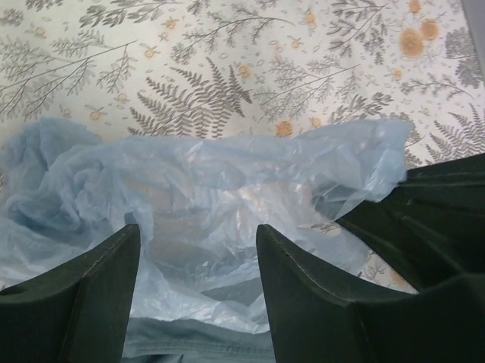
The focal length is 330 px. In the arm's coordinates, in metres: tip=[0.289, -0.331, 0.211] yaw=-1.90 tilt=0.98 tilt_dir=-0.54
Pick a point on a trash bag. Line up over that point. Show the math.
Trash bag: pixel (141, 171)
Going straight down, the gripper lands at: (148, 217)
Error right in the picture ≈ -0.024 m
Error up in the picture ≈ 0.027 m
Picture right, in the arm's axes = (cos(yaw), sin(yaw)) = (cos(-1.90), sin(-1.90)) = (-0.323, -0.946)
Picture up, in the arm's axes = (-sin(yaw), cos(yaw)) = (0.946, -0.323)
Move = error right · picture right + error up · picture up = -0.024 · (-0.323, -0.946) + 0.027 · (0.946, -0.323) = (0.033, 0.014) m
Goal = tip + move = (0.289, -0.331) + (0.033, 0.014) = (0.322, -0.317) m
Distance to move = √(0.033² + 0.014²) = 0.036 m
Lined up before the move (within 0.02 m)? 0.036 ≥ 0.02, so no
